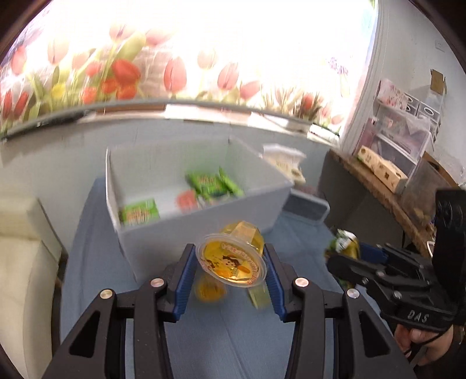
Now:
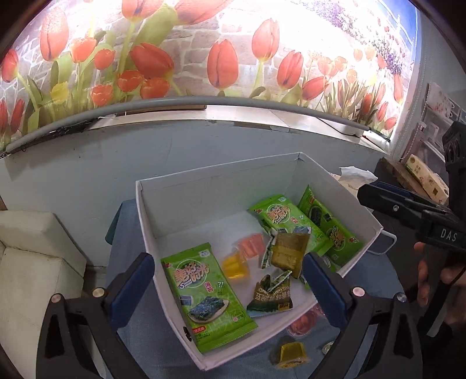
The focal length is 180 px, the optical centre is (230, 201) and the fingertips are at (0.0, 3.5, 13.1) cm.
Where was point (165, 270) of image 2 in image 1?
[120, 212]
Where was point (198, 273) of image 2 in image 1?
[142, 216]
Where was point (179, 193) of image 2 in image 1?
[134, 160]
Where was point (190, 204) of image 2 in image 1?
[142, 170]
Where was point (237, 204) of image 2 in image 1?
[177, 174]
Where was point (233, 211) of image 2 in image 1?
[175, 181]
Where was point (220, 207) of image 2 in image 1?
[165, 175]
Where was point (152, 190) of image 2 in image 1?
[117, 156]
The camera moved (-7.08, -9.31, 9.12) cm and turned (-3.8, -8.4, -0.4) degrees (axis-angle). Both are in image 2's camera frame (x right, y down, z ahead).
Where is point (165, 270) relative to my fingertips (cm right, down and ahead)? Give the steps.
Match in image 1: (120, 212)
Lens distortion: large, but it mostly cancels out here
With the camera's turn undone = (120, 212) rotated by (3.8, 8.4, 0.4) degrees = (154, 199)
Disparity in y = 199 - 270 = -71 px
Pixels from centre = 199 - 201 = -2 px
Depth = (focal length * move down - pixels from centre * move ahead) / disparity = (180 * (-9.31) - (-2) * 9.12) / (-71) = (-1675.8 - (-18.24)) / (-71) = -1657.56 / (-71) = 23.3 cm
Right of the camera ~ -9.3 cm
Down from the camera ~ 9.9 cm
Offset = (right, down, depth) - fingertips = (-9.3, 9.9, 23.3) - (0.0, 3.5, 13.1) = (-9.3, 6.4, 10.2) cm
Between the fingers? no
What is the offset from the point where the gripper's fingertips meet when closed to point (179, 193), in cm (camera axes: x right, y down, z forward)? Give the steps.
Match in image 1: (134, 160)
Lens distortion: too large to triangulate
Depth ~ 24.0 cm
Right of the camera ~ -7.0 cm
Down from the camera ~ -1.1 cm
Offset = (right, down, depth) - fingertips = (-7.0, -1.1, 24.0) - (0.0, 3.5, 13.1) = (-7.0, -4.6, 10.9) cm
Between the fingers? no
